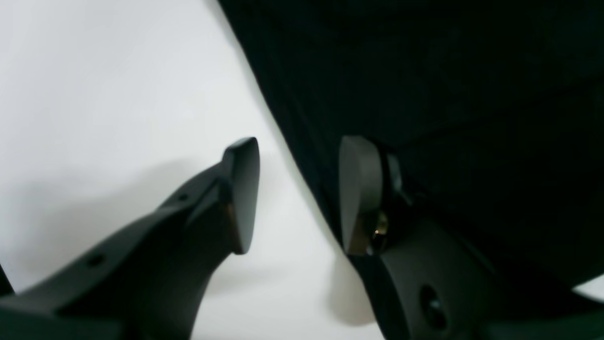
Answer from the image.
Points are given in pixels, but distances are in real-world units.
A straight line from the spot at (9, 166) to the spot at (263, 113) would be 9.5 inches long.
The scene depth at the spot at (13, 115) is 8.5 inches.
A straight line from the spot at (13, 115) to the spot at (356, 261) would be 11.3 inches long.
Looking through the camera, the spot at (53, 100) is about 7.9 inches away.
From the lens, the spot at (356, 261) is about 6.8 inches away.
